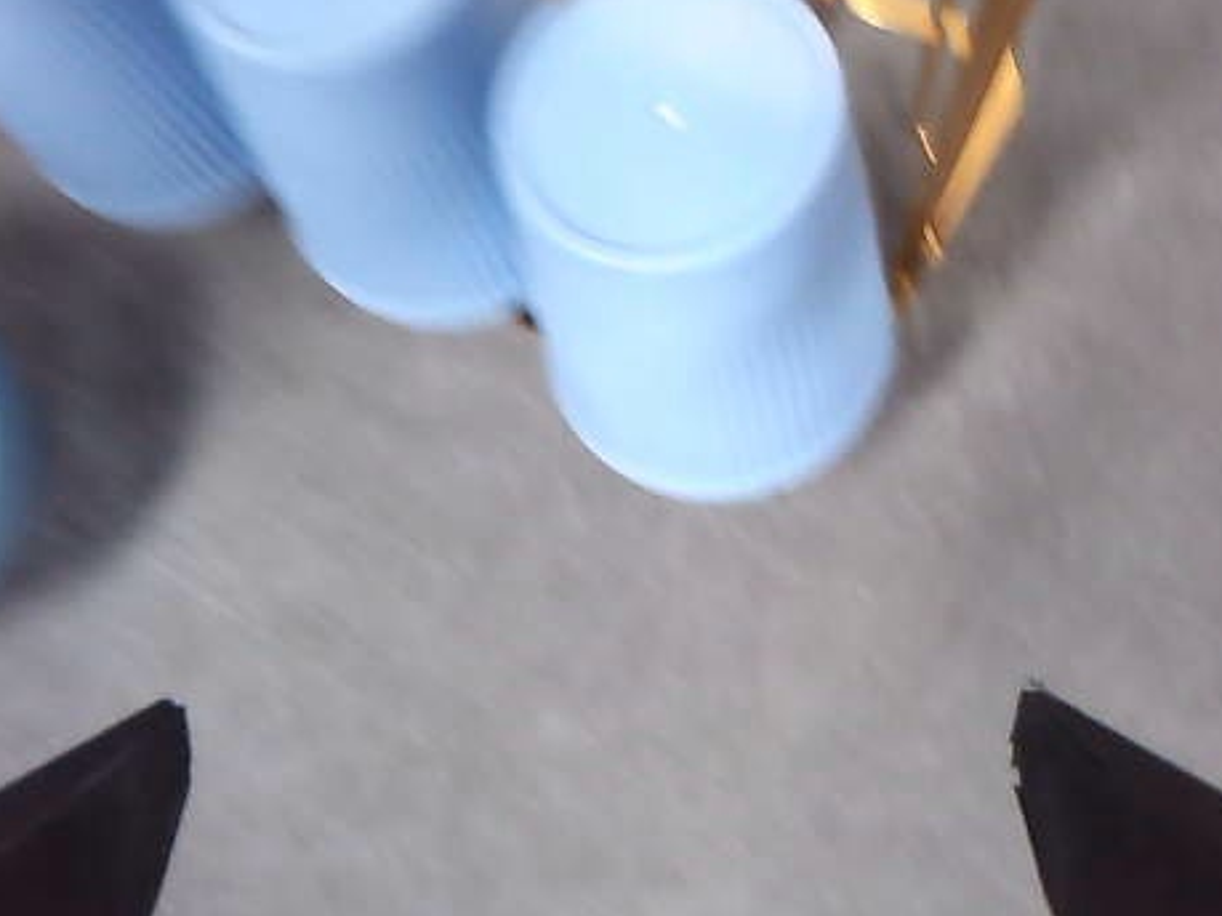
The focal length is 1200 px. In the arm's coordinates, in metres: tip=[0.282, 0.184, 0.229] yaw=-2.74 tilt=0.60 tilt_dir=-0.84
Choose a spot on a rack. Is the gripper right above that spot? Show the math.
Rack: pixel (981, 54)
Where the gripper would land: (762, 706)
Gap right in the image ≈ 0.046 m
Gap up in the image ≈ 0.106 m
Image right, in the arm's axes = (cos(yaw), sin(yaw)) = (cos(-2.74), sin(-2.74)) = (-0.920, -0.391)
Image up, in the arm's axes = (-sin(yaw), cos(yaw)) = (0.391, -0.920)
Move = gap right × image right + gap up × image up = 0.046 × (-0.920, -0.391) + 0.106 × (0.391, -0.920) = (-0.001, -0.116) m
Goal = tip + move = (0.282, 0.184) + (-0.001, -0.116) = (0.281, 0.068) m
Length of the move = √((-0.001)² + (-0.116)²) = 0.116 m
Lined up (within 0.02 m)? 0.116 ≥ 0.02, so no
